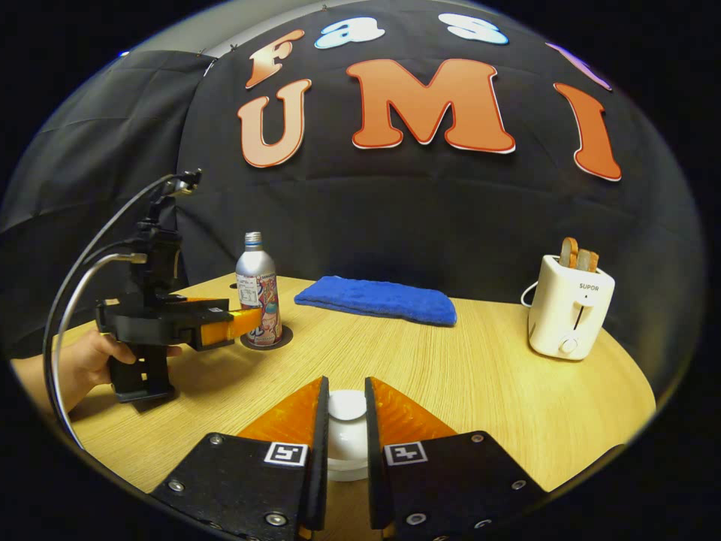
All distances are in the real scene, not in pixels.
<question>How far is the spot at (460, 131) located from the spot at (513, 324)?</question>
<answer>~19.4 inches</answer>
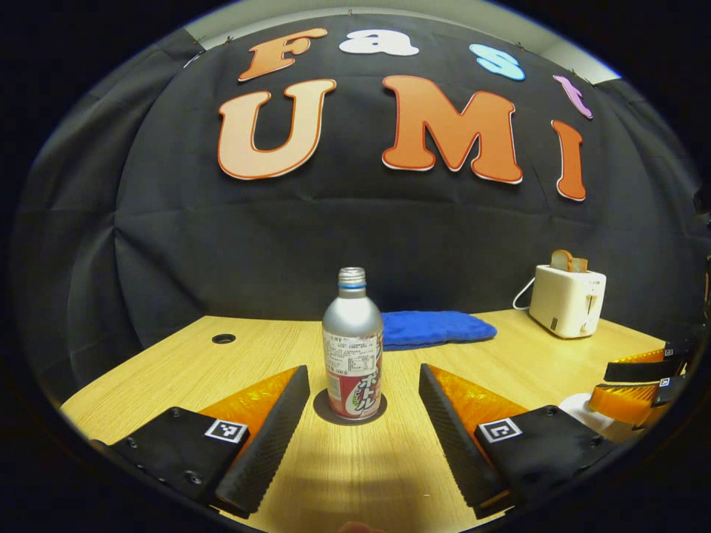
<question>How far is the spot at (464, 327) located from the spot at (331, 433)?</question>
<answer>~12.8 inches</answer>
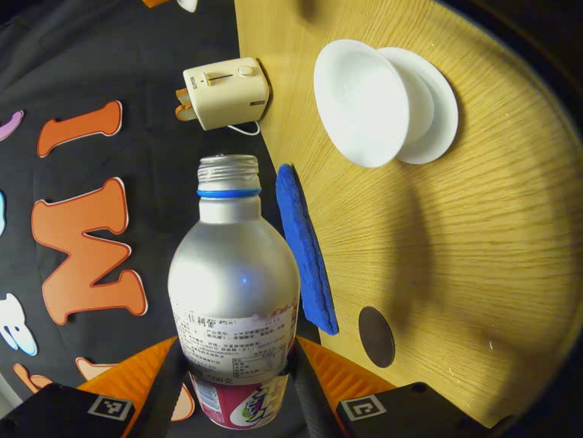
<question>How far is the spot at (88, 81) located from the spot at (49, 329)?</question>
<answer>~30.0 inches</answer>
